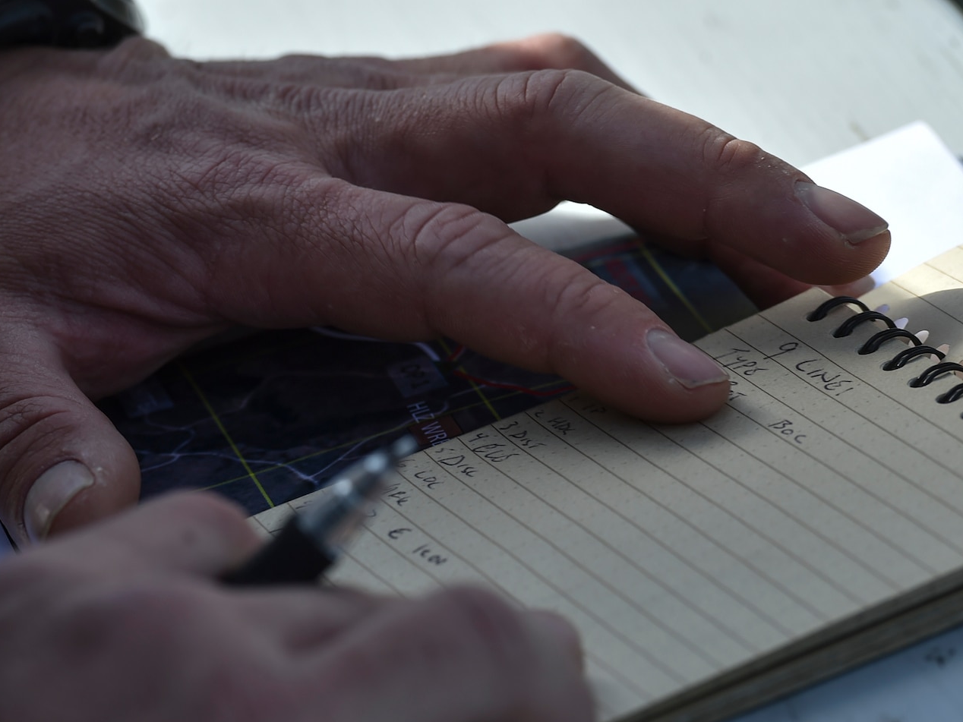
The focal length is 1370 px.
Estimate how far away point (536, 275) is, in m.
0.30
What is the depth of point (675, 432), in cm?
28.3
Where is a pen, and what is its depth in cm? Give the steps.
Position in the image: (323, 523)
Opposite edges: (239, 585), (414, 438)
Apparent size = sqrt((414 - 239)**2 + (585 - 438)**2) = 229 px
True size ~ 3.6 cm
Distance = focal length * true size / apparent size = 1370 * 3.6 / 229 = 21.5 cm
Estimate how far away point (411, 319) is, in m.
0.32
